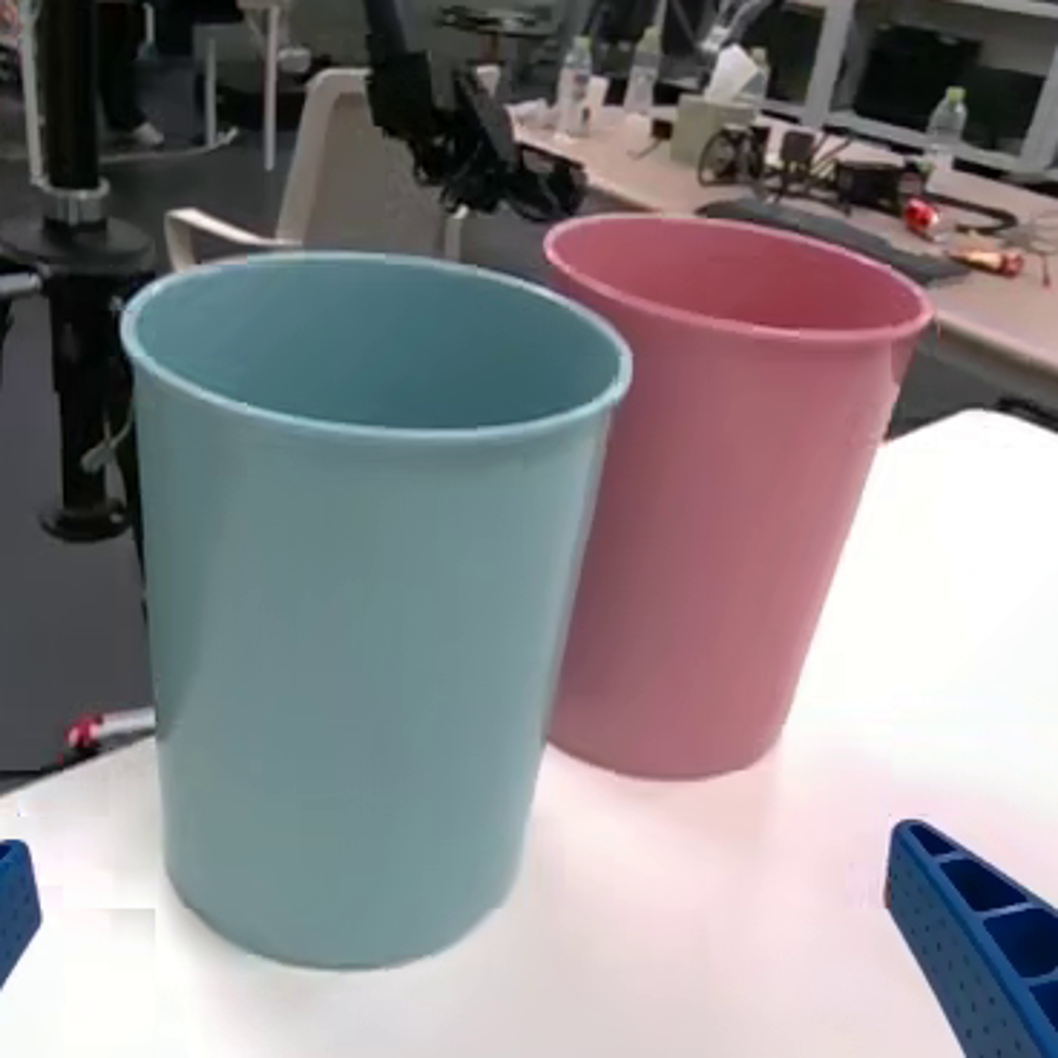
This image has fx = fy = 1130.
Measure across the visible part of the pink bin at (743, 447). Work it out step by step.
Physical size ~ 26.1 cm
Edges: (737, 225), (737, 769)
Apparent size = 769 - 225 = 544 px
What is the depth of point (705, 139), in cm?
229.7
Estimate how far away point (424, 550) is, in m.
0.321
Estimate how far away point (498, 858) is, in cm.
42.9
